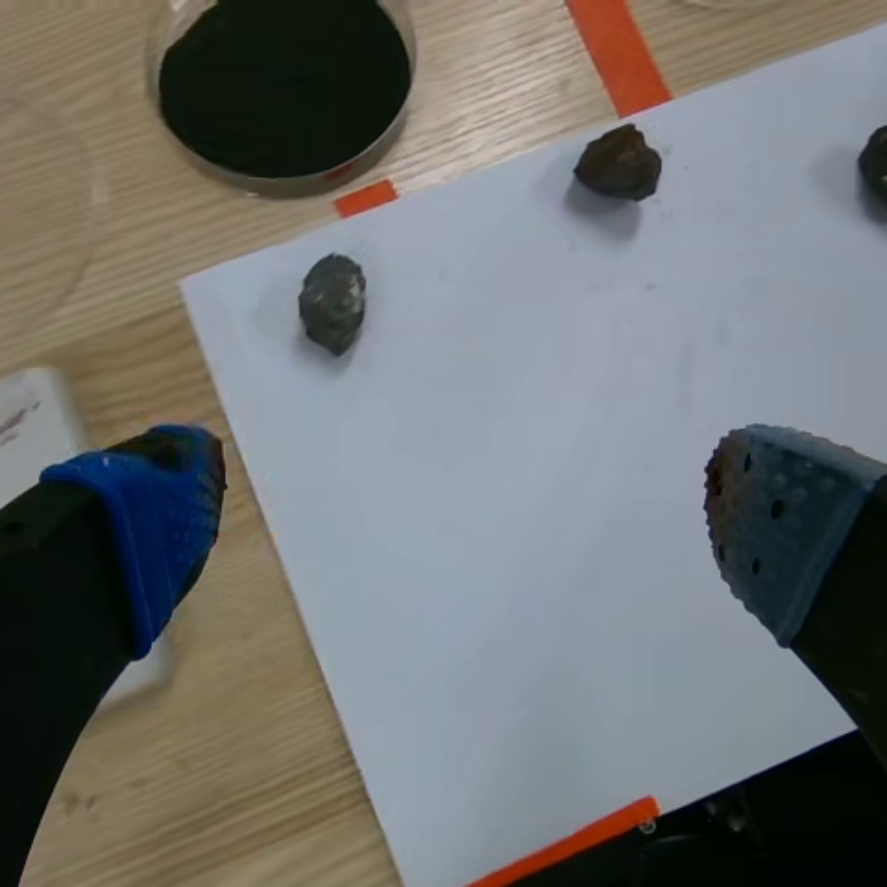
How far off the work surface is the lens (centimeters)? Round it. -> 22 centimeters.
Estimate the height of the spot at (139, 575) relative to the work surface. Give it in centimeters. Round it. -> 12 centimeters.
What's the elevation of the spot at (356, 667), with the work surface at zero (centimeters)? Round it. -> 0 centimeters.
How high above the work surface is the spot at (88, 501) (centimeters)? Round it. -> 13 centimeters.
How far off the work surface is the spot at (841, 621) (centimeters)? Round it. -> 13 centimeters.
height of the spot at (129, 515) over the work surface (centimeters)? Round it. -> 13 centimeters.
